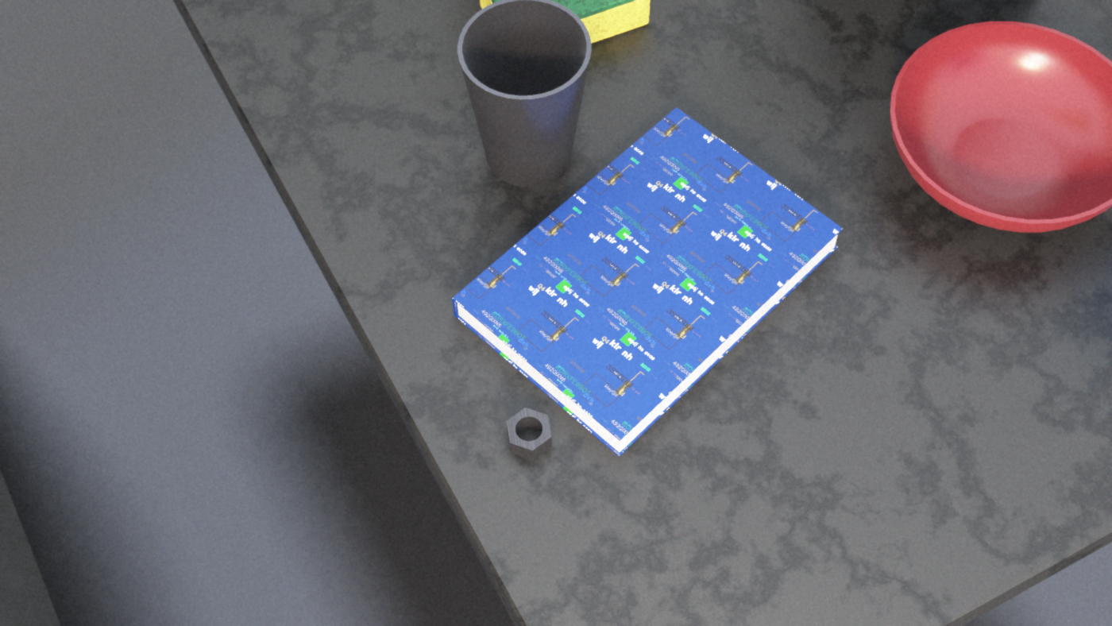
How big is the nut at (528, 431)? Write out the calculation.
Physical size ≈ 3.2 cm
Edges: (525, 407), (533, 459)
Apparent size = √((533 - 525)² + (459 - 407)²) = 53 px
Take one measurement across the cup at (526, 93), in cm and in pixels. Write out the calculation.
Physical size ≈ 7.1 cm
Edges: (469, 93), (582, 93)
Apparent size = 582 - 469 = 113 px
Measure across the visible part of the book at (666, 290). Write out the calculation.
Physical size ≈ 14.7 cm
Edges: (574, 194), (726, 353)
Apparent size = √((726 - 574)² + (353 - 194)²) = 220 px
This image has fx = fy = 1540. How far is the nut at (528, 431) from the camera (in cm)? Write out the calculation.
Distance from the camera = focal length · physical size / apparent size = 1540 · 3.2 / 53 = 93.0 cm
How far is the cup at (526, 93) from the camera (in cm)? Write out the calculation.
Distance from the camera = focal length · physical size / apparent size = 1540 · 7.1 / 113 = 96.8 cm
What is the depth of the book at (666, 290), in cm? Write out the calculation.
Distance from the camera = focal length · physical size / apparent size = 1540 · 14.7 / 220 = 102.9 cm
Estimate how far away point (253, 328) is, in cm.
188.1
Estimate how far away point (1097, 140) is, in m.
1.04
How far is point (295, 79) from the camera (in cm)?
109.1
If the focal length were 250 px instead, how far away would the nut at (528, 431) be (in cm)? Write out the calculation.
Distance from the camera = focal length · physical size / apparent size = 250 · 3.2 / 53 = 15.1 cm
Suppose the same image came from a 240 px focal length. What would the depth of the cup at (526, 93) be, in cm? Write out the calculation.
Distance from the camera = focal length · physical size / apparent size = 240 · 7.1 / 113 = 15.1 cm
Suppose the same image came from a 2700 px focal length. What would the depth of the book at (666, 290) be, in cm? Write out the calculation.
Distance from the camera = focal length · physical size / apparent size = 2700 · 14.7 / 220 = 180.4 cm
